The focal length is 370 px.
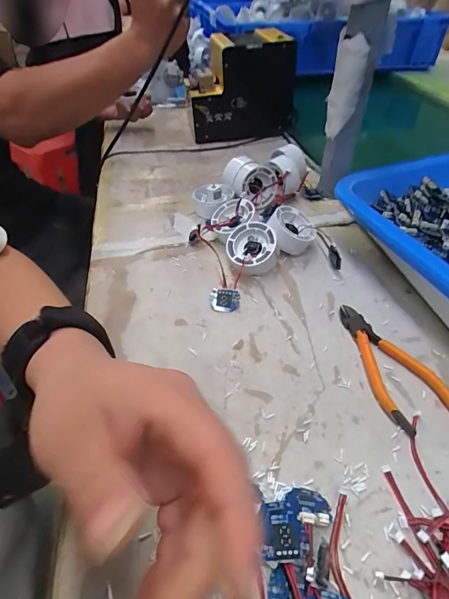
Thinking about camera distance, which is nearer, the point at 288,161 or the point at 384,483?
the point at 384,483

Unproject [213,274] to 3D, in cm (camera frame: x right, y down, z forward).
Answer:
(-1.3, -2.7, 41.0)

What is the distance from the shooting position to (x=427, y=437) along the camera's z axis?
26.6cm

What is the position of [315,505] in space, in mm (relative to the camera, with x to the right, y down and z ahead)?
(56, 127, 230)

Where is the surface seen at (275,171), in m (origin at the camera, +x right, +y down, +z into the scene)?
(0.068, -0.172, 0.500)

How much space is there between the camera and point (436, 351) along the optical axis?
0.319 m

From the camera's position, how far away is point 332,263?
0.407 metres

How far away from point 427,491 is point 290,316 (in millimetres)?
173

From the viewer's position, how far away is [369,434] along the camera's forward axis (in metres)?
0.271

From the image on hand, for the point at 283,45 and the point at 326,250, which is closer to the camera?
the point at 326,250

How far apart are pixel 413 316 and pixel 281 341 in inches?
5.17

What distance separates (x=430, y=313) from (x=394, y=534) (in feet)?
0.669

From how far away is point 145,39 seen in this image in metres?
0.614

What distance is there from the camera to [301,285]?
0.394 m

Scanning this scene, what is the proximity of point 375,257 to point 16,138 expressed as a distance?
498 mm

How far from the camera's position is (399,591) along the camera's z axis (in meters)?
0.203

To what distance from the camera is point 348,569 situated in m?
0.210

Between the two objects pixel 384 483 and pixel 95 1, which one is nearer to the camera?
pixel 384 483

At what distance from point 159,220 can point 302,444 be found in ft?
1.118

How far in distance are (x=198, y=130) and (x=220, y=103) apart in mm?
62

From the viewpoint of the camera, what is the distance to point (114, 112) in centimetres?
71.9

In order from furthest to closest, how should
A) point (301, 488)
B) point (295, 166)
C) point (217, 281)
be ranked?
point (295, 166), point (217, 281), point (301, 488)

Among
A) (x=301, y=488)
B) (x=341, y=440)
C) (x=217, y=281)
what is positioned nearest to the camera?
(x=301, y=488)
